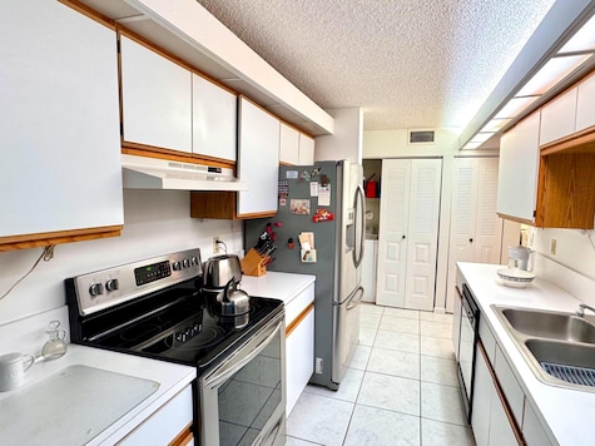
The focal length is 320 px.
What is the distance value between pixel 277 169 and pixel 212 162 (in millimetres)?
751

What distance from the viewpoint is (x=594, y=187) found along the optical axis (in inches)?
71.6

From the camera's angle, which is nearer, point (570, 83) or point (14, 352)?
point (14, 352)

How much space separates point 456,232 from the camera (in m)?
3.81

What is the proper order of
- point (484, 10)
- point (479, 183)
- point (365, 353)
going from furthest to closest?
1. point (479, 183)
2. point (365, 353)
3. point (484, 10)

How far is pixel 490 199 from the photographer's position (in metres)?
3.65

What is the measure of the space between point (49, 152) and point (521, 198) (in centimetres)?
260

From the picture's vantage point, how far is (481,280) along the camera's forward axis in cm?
237

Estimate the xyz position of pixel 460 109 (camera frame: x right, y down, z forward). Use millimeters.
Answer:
(1600, -1103, 2979)

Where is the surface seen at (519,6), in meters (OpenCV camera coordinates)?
(1.02, -0.99, 1.38)

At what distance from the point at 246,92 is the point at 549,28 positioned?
1525 millimetres

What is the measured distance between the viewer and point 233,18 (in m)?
1.63

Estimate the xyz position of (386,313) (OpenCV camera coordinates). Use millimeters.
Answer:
(1152, 1160, 3959)

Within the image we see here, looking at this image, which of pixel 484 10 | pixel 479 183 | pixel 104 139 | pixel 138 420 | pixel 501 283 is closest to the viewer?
pixel 138 420

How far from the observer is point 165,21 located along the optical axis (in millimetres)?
1162

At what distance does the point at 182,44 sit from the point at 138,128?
0.40 metres

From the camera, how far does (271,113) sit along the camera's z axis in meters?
2.25

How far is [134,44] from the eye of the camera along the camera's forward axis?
4.02 ft

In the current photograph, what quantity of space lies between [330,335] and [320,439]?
67 centimetres

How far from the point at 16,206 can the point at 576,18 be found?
6.09 feet

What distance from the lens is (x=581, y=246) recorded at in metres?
1.95

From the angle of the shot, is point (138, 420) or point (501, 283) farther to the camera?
point (501, 283)
